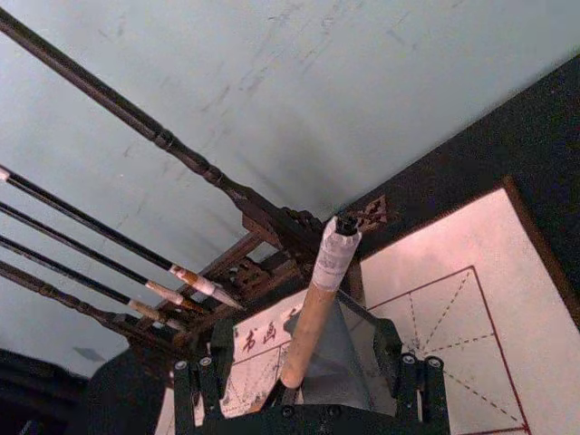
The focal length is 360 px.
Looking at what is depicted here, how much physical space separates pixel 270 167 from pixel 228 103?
0.082 m

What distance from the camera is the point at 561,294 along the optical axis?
0.636 ft

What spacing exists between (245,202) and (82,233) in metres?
0.353

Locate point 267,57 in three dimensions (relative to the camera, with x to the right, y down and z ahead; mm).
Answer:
(-17, -138, 307)

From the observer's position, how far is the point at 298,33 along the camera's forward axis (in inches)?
11.45

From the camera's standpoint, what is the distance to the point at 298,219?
308mm

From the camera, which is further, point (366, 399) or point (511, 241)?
point (511, 241)

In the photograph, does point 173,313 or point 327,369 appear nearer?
point 327,369

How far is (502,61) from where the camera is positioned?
291 millimetres

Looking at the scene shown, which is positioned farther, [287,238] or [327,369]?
[287,238]

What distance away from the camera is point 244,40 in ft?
0.978

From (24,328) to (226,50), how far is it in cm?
77.3

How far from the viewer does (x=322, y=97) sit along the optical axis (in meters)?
0.329

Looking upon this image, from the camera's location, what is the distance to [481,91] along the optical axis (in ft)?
1.018

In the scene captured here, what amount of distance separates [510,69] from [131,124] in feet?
0.989

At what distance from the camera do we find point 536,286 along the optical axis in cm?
20.6

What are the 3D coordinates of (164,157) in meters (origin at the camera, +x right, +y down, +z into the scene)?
(-0.137, -0.067, 0.394)
